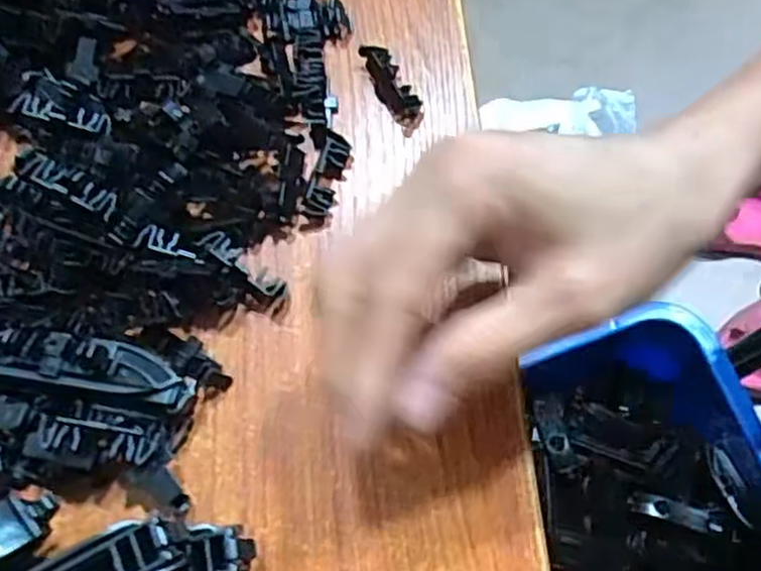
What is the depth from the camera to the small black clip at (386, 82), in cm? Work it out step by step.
Edges: (361, 45), (415, 127)
True size across the view ≈ 3.8 cm
Apparent size = √((415 − 361)² + (127 − 45)²) = 98 px
Focal length ≈ 750 px
Depth = focal length × true size ÷ apparent size = 750 × 3.8 ÷ 98 = 29.1 cm
